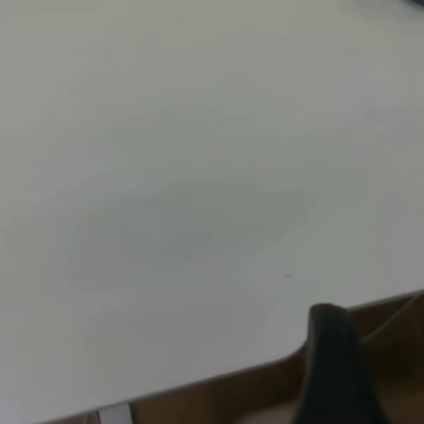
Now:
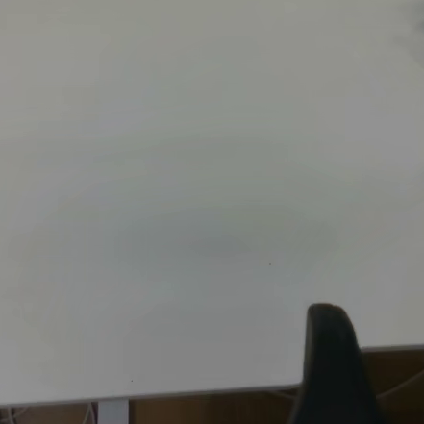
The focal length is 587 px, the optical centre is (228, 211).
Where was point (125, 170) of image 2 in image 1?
[71, 177]
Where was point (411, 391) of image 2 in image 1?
[398, 327]
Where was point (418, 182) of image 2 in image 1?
[369, 133]
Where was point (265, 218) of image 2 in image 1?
[224, 199]
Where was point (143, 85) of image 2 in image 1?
[72, 83]
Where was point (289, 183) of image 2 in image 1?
[242, 158]
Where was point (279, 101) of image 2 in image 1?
[215, 75]
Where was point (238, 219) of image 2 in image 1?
[197, 205]
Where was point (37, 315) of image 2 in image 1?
[9, 344]
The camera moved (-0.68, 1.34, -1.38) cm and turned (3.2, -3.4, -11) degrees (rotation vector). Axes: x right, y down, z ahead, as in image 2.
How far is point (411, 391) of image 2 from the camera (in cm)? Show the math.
Same point in image 1: (398, 327)
Lens distortion: small
With the camera's turn undone = (398, 327) rotated by (-3.2, 3.4, 11) degrees = (409, 399)
Disparity in y = 399 - 391 = 8 px, too small to triangulate
Depth ~ 126.1 cm
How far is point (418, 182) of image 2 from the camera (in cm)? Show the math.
Same point in image 1: (369, 133)
Lens distortion: small
With the camera's turn undone = (369, 133) rotated by (-3.2, 3.4, 11) degrees = (415, 197)
Disparity in y = 197 - 182 = 15 px
Pixels from centre = 197 - 211 = -14 px
Depth = (focal length * move down - pixels from centre * move ahead) / disparity = (587 * 1.34 - (-14) * (-1.38)) / 15 = (786.58 - 19.32) / 15 = 767.26 / 15 = 51.2 cm
